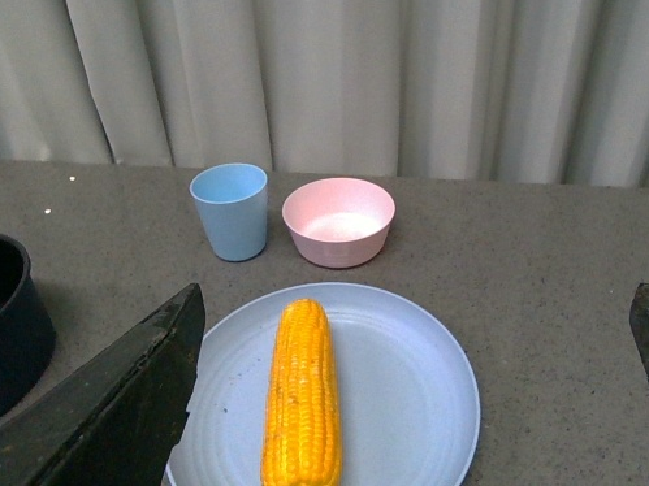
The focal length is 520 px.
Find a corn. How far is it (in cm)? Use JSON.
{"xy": [302, 441], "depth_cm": 31.8}
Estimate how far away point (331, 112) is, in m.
0.65
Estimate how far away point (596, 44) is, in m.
0.62
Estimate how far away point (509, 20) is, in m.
0.62
